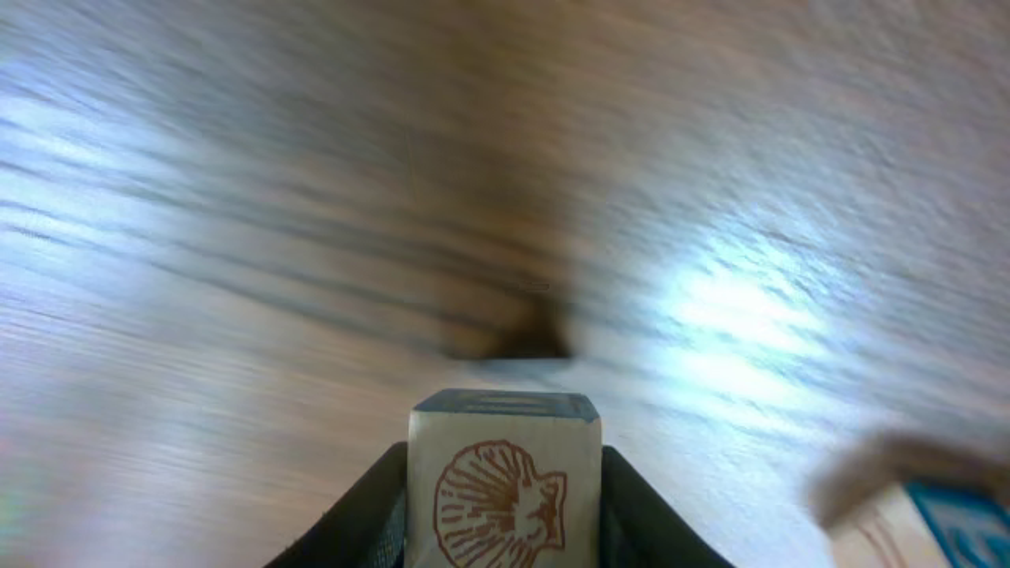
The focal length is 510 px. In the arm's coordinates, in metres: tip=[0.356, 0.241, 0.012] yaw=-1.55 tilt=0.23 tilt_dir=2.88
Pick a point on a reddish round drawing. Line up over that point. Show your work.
Reddish round drawing: at (499, 502)
Going straight down, the gripper lands at: (506, 385)
Offset right in the picture: about 0.000 m
Offset up in the picture: about 0.012 m (measured in the arm's xy plane; from this camera angle, the point appears below the landing spot)
Picture right, in the arm's axes = (cos(yaw), sin(yaw)) = (cos(-1.55), sin(-1.55)) = (0.021, -1.000)
Picture up, in the arm's axes = (-sin(yaw), cos(yaw)) = (1.000, 0.021)
Move = offset right * picture right + offset up * picture up = 0.000 * (0.021, -1.000) + 0.012 * (1.000, 0.021) = (0.012, 0.000) m
New position = tip + move = (0.356, 0.241) + (0.012, 0.000) = (0.368, 0.241) m
Distance to move = sqrt(0.012^2 + 0.000^2) = 0.012 m
Lined up to begin with (within 0.02 m)? 0.012 < 0.02, so yes
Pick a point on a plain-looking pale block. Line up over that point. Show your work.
Plain-looking pale block: at (507, 447)
Going straight down, the gripper lands at: (506, 385)
Offset right in the picture: about 0.001 m
Offset up in the picture: about 0.018 m (measured in the arm's xy plane; from this camera angle, the point appears below the landing spot)
Picture right, in the arm's axes = (cos(yaw), sin(yaw)) = (cos(-1.55), sin(-1.55)) = (0.021, -1.000)
Picture up, in the arm's axes = (-sin(yaw), cos(yaw)) = (1.000, 0.021)
Move = offset right * picture right + offset up * picture up = 0.001 * (0.021, -1.000) + 0.018 * (1.000, 0.021) = (0.018, -0.001) m
New position = tip + move = (0.356, 0.241) + (0.018, -0.001) = (0.374, 0.240) m
Distance to move = sqrt(0.018^2 + (-0.001)^2) = 0.018 m
Lined up to begin with (within 0.02 m)? 0.018 < 0.02, so yes
